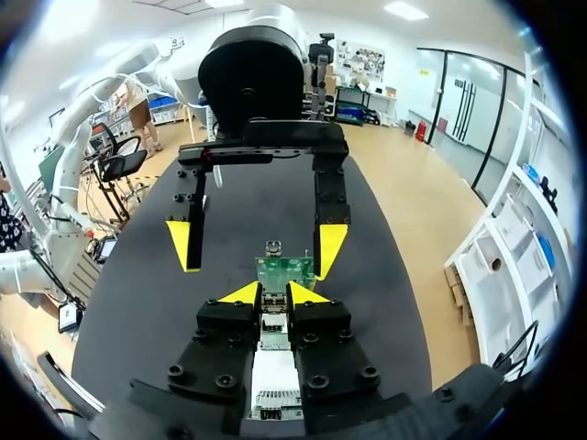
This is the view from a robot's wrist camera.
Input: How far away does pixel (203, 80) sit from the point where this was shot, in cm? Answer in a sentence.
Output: In this image, the depth of pixel (203, 80) is roughly 9.2 cm.
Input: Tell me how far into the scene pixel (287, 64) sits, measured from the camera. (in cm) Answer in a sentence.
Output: Measured from the camera, pixel (287, 64) is 8.4 cm away.
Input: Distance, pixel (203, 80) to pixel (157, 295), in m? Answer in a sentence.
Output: A string stretched from pixel (203, 80) to pixel (157, 295) would measure 0.352 m.
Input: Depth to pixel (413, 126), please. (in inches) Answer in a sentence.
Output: Measured from the camera, pixel (413, 126) is 121.6 in away.
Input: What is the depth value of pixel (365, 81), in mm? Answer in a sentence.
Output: Relative to the camera, pixel (365, 81) sits at a depth of 3035 mm.
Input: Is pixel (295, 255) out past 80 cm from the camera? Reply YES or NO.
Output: NO.
